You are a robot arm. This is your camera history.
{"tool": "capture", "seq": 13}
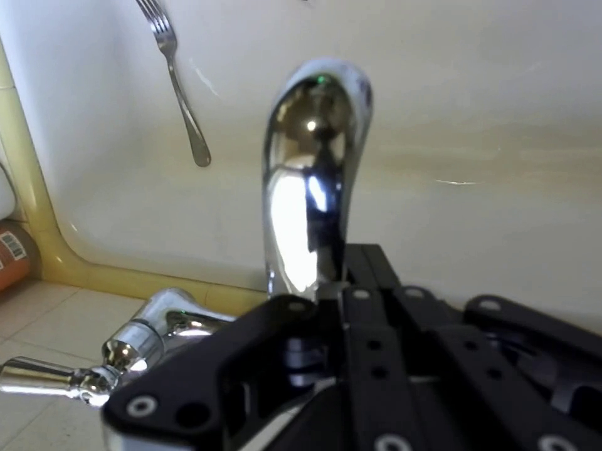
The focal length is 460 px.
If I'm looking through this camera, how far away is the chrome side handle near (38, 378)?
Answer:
239 millimetres
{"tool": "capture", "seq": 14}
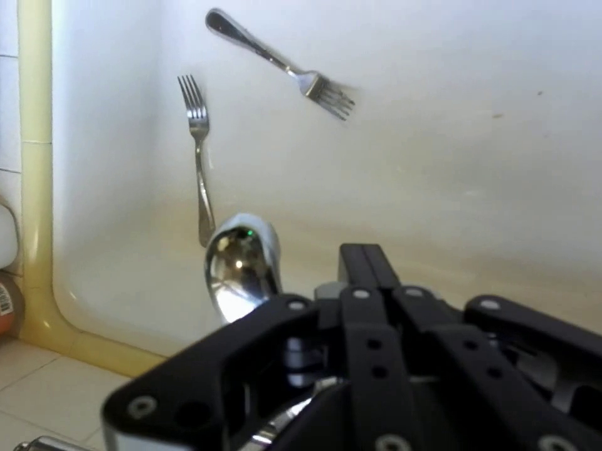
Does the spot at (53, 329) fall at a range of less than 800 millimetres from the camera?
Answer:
yes
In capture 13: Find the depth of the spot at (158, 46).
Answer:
534 millimetres
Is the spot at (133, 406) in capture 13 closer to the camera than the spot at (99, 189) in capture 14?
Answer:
yes
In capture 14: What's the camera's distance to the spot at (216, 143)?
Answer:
569 millimetres
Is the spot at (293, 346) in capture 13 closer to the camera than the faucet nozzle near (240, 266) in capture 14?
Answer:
yes
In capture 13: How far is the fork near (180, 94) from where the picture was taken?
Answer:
559 millimetres
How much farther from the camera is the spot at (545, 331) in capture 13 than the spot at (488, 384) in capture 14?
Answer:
26 millimetres
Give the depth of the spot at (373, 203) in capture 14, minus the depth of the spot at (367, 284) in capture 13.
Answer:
399 millimetres
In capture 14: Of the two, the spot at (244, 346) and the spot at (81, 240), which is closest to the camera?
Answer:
the spot at (244, 346)
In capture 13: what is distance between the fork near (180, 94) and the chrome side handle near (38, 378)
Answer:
402 millimetres
